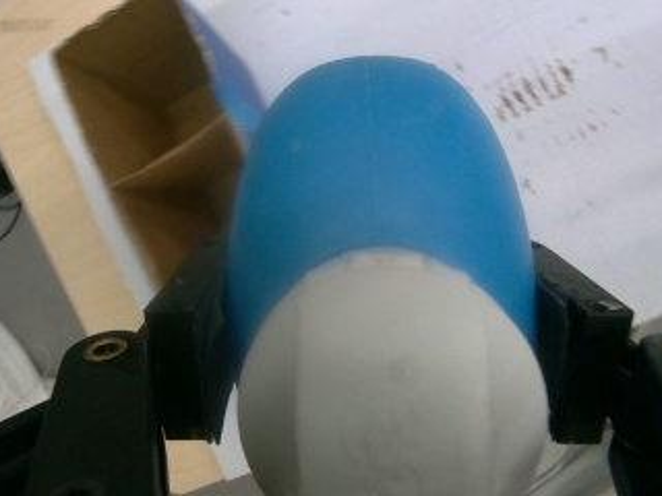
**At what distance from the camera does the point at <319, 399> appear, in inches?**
2.0 in

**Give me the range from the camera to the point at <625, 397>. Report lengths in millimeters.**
71 mm

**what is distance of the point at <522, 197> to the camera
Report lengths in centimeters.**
42.2 cm

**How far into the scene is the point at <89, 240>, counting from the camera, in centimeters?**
50.2 cm

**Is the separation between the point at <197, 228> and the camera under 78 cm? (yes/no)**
Yes

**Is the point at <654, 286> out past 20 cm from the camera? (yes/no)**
Yes

